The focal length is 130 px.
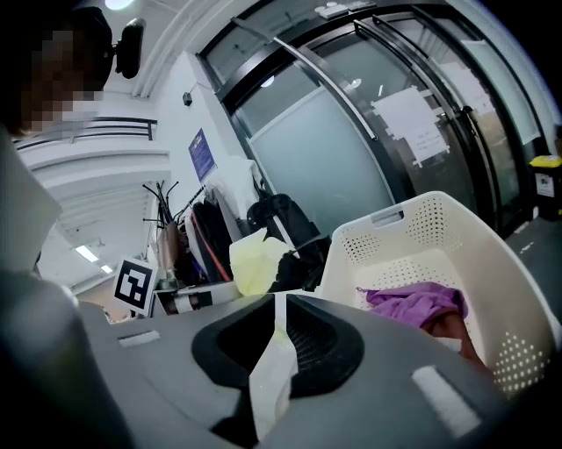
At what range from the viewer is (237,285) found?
0.563 ft

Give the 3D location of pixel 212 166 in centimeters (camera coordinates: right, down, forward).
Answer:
(-58.7, -53.6, 102.1)

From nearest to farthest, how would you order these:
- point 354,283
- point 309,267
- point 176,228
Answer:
1. point 354,283
2. point 309,267
3. point 176,228

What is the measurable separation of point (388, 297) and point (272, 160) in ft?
4.17

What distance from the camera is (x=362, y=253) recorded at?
1.019ft

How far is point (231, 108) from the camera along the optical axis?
3.902 ft

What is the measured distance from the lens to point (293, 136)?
1.02 m

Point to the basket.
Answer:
(422, 236)

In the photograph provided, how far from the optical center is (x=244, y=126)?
1225 millimetres

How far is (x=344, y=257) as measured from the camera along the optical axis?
0.30 meters

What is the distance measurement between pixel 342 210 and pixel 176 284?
110.7 cm

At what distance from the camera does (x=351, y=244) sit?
312 millimetres

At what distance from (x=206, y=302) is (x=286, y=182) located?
1147 mm

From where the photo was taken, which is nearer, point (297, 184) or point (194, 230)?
point (194, 230)

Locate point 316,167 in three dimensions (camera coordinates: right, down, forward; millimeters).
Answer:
(295, -501, 1017)

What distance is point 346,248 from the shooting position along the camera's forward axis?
31.6 cm

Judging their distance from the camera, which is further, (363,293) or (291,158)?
(291,158)

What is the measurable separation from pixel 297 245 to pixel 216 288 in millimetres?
448
